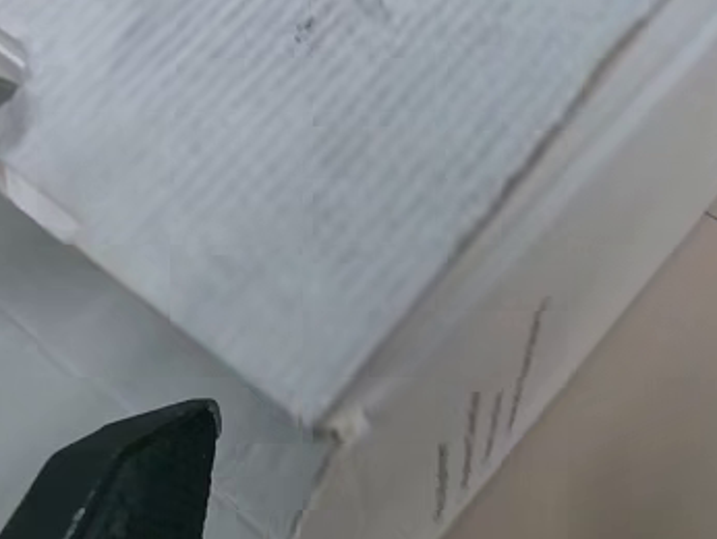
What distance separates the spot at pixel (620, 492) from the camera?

About 0.152 m.

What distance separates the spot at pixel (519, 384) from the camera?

About 0.137 m.

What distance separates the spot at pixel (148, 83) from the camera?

About 0.090 m.

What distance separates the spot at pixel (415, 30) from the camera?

About 0.086 m.

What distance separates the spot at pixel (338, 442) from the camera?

About 0.078 m.

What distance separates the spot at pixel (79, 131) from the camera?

About 0.091 m.

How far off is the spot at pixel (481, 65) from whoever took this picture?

About 0.083 m.

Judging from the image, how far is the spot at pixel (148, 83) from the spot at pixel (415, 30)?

About 0.029 m.

